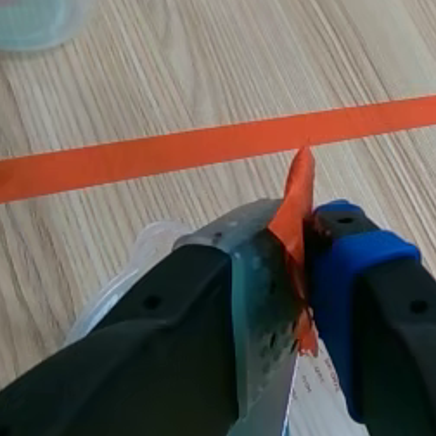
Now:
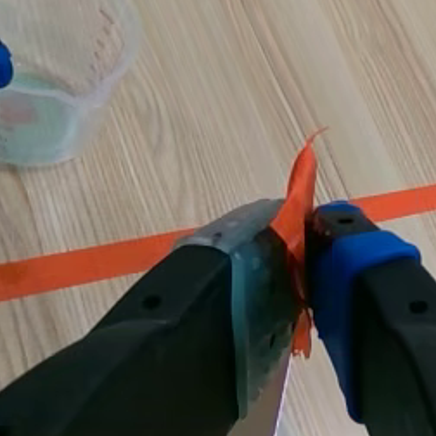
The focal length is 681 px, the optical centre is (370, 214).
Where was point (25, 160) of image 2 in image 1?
[5, 44]
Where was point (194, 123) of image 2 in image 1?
[207, 13]
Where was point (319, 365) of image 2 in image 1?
hidden
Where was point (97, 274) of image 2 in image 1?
[100, 177]
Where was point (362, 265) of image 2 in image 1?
on the gripper
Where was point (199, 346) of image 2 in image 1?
on the gripper
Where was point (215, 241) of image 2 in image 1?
on the gripper
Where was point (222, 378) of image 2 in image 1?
on the gripper
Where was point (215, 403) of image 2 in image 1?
on the gripper
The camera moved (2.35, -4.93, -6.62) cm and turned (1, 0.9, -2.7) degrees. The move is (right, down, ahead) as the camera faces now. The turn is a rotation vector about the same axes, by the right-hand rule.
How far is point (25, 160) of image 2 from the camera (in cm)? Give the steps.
Same point in image 1: (5, 44)
Lens distortion: too large to triangulate
Depth by eye ≈ 35.7 cm
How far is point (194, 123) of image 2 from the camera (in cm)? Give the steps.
Same point in image 1: (207, 13)
Lens distortion: small
Without the rotation = (207, 13) rotated by (-1, -0.9, 2.7) degrees = (206, 17)
Shift in y = 17 - 123 = -106 px
Pixels from centre = 17 - 214 = -197 px
Depth = (focal length × move down - pixels from centre × move ahead) / shift = (681 × (-4.93) - (-197) × (-6.62)) / (-106) = (-3357.33 - 1304.14) / (-106) = -4661.47 / (-106) = 44.0 cm
